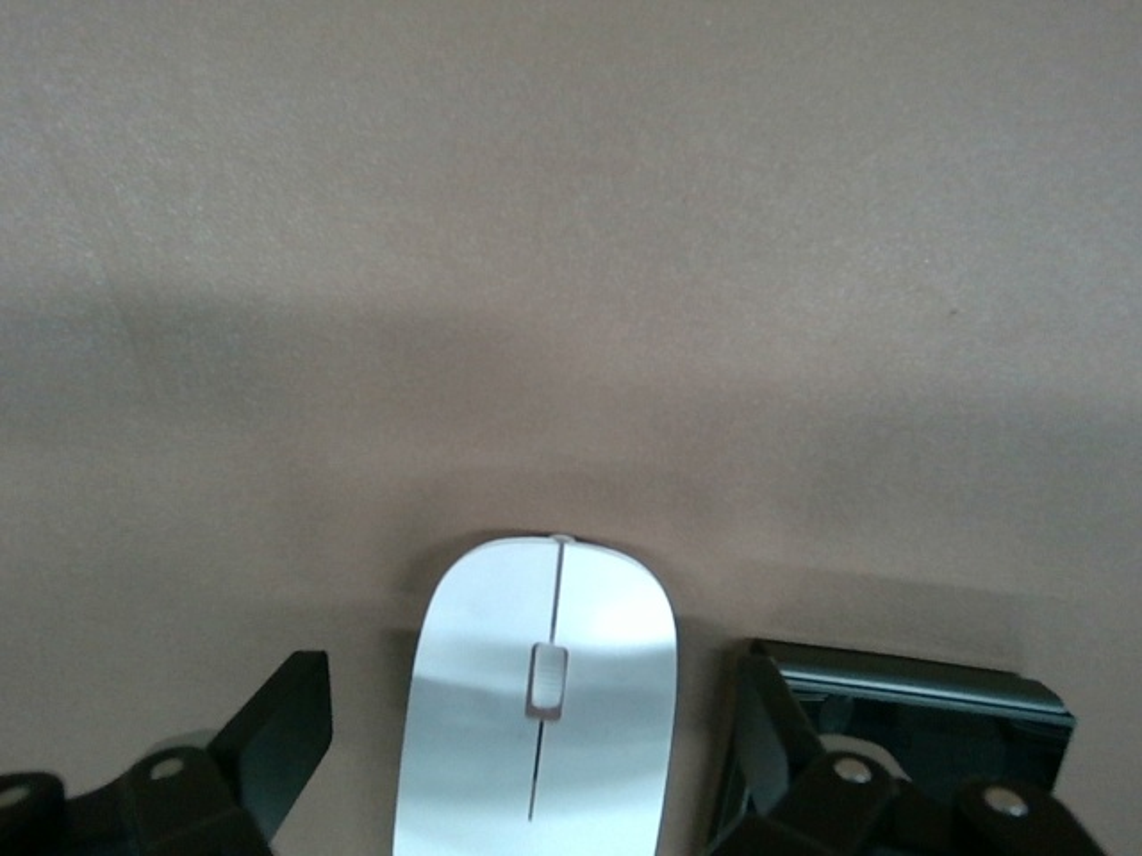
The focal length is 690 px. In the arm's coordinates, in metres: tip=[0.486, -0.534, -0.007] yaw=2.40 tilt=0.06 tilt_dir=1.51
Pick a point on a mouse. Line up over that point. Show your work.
Mouse: at (536, 698)
Going straight down, the gripper lands at: (533, 697)
Gap right in the picture ≈ 0.001 m
Gap up in the picture ≈ 0.011 m
Picture right, in the arm's axes = (cos(yaw), sin(yaw)) = (cos(2.40), sin(2.40)) = (-0.737, 0.675)
Picture up, in the arm's axes = (-sin(yaw), cos(yaw)) = (-0.675, -0.737)
Move = gap right × picture right + gap up × picture up = 0.001 × (-0.737, 0.675) + 0.011 × (-0.675, -0.737) = (-0.008, -0.007) m
Target = tip + move = (0.486, -0.534) + (-0.008, -0.007) = (0.478, -0.541) m
Distance to move = √((-0.008)² + (-0.007)²) = 0.011 m
Lined up to begin with (within 0.02 m)? 0.011 < 0.02, so yes
